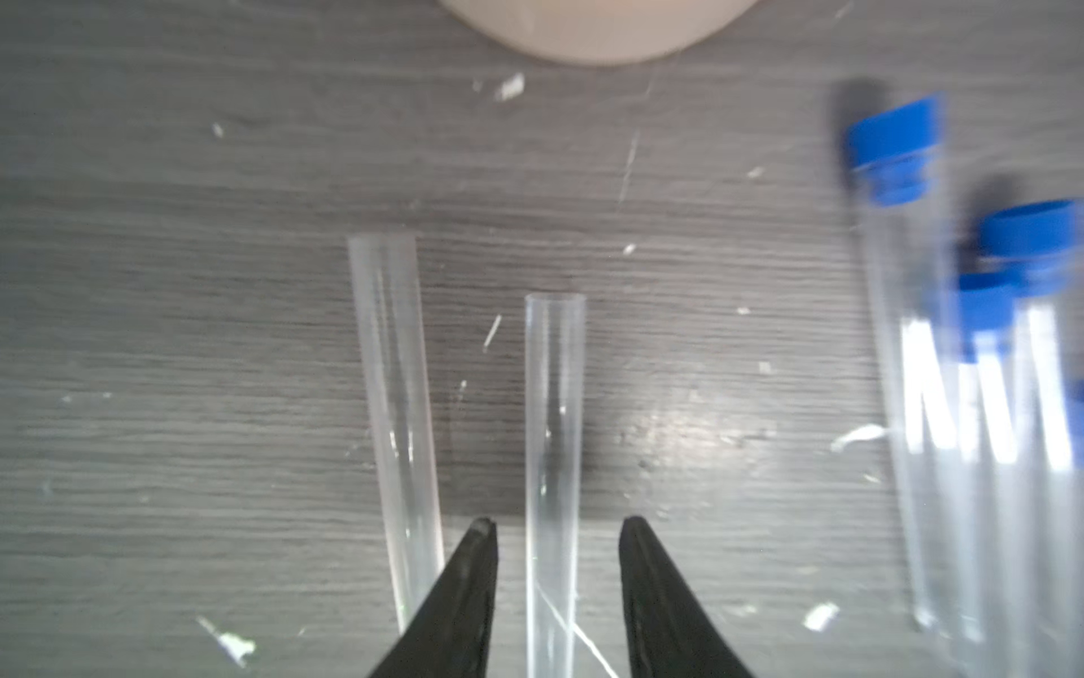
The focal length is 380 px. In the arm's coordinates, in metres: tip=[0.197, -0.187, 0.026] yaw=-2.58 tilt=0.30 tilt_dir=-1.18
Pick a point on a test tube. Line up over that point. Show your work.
Test tube: pixel (381, 255)
Spot straight below the gripper: (544, 497)
Error right in the picture ≈ -0.042 m
Error up in the picture ≈ 0.067 m
Picture right, in the arm's axes = (cos(yaw), sin(yaw)) = (cos(-2.58), sin(-2.58)) = (-0.846, -0.533)
Picture up, in the arm's axes = (-sin(yaw), cos(yaw)) = (0.533, -0.846)
Move = error right · picture right + error up · picture up = -0.042 · (-0.846, -0.533) + 0.067 · (0.533, -0.846) = (0.071, -0.034) m
Goal = tip + move = (0.197, -0.187) + (0.071, -0.034) = (0.268, -0.221) m
Distance to move = √(0.071² + (-0.034)²) = 0.079 m
Lined up to begin with (within 0.02 m)? 0.079 ≥ 0.02, so no
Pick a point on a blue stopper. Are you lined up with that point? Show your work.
Blue stopper: pixel (988, 290)
Spot straight below the gripper: (544, 497)
Error right in the picture ≈ 0.108 m
Error up in the picture ≈ 0.057 m
Picture right, in the arm's axes = (cos(yaw), sin(yaw)) = (cos(-2.58), sin(-2.58)) = (-0.846, -0.533)
Picture up, in the arm's axes = (-sin(yaw), cos(yaw)) = (0.533, -0.846)
Move = error right · picture right + error up · picture up = 0.108 · (-0.846, -0.533) + 0.057 · (0.533, -0.846) = (-0.061, -0.106) m
Goal = tip + move = (0.197, -0.187) + (-0.061, -0.106) = (0.136, -0.293) m
Distance to move = √((-0.061)² + (-0.106)²) = 0.122 m
Lined up (within 0.02 m)? 0.122 ≥ 0.02, so no
